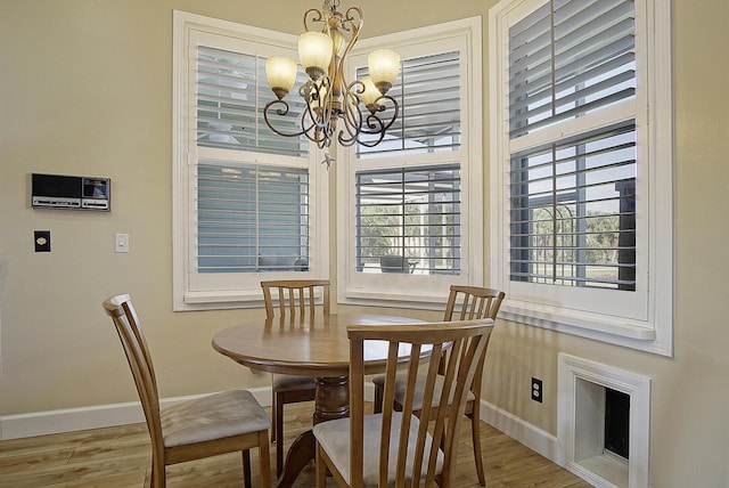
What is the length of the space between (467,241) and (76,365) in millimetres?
2624

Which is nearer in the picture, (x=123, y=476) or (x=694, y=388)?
(x=694, y=388)

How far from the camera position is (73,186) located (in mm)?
2498

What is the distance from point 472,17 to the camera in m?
2.73

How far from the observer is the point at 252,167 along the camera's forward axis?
3.00 metres

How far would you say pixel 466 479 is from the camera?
2031 millimetres

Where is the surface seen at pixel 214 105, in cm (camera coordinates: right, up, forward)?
(-107, 99, 290)

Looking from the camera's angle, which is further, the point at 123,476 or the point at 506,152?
the point at 506,152

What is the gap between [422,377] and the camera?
6.96 ft

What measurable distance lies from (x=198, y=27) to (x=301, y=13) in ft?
2.56

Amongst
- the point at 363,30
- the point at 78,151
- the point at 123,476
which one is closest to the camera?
the point at 123,476

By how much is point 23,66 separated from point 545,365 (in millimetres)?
3493

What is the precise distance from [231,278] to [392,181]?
4.49 ft

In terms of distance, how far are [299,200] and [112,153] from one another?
4.12ft

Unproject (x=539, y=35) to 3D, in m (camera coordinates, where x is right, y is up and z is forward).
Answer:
(0.99, 1.18, 2.30)

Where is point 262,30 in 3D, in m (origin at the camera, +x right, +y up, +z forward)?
(-0.75, 1.57, 3.00)

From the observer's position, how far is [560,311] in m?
2.14

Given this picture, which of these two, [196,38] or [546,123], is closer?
[546,123]

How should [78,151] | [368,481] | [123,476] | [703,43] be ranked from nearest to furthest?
[368,481] → [703,43] → [123,476] → [78,151]

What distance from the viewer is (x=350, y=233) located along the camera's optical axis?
3.16 meters

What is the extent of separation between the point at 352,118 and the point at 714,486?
214 centimetres

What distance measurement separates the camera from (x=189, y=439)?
151 centimetres

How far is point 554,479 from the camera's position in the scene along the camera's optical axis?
202cm
